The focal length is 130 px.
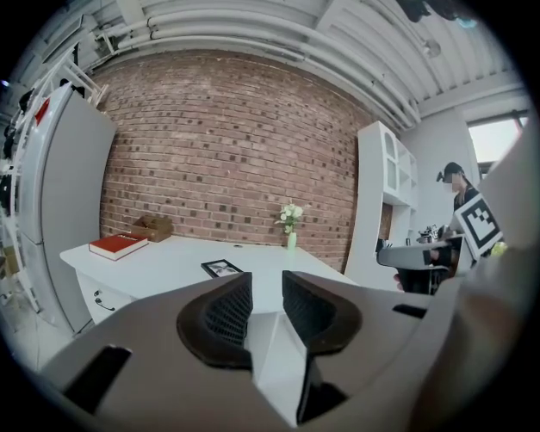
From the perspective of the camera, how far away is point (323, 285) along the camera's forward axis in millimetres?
71

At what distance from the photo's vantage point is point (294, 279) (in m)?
0.089

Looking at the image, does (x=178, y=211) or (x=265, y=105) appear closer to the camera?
(x=178, y=211)

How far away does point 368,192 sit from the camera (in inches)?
37.40

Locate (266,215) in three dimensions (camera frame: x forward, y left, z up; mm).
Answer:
(902, 24, 3)

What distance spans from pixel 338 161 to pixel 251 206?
87.0cm

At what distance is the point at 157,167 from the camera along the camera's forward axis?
2.197ft

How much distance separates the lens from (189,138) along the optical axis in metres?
0.711

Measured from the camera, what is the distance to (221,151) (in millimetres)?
782

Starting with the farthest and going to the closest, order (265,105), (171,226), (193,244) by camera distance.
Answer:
(265,105), (171,226), (193,244)

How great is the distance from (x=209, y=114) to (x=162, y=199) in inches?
26.94

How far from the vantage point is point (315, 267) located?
0.628m

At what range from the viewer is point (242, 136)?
0.807 m

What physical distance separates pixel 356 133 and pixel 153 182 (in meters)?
1.865

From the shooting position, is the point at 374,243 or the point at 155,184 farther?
the point at 374,243

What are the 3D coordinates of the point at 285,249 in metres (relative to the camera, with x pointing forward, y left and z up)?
(0.892, -0.109, -0.233)

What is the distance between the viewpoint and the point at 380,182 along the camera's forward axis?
2.766 ft

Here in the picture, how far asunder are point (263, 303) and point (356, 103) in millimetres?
2082

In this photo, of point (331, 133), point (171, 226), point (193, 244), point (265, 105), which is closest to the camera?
point (193, 244)

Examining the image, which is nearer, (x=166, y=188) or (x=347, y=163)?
(x=166, y=188)

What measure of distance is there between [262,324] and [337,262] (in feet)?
3.631

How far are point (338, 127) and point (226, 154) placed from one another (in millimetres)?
1080

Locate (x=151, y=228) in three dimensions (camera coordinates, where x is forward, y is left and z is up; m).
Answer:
(0.568, 0.660, -0.076)
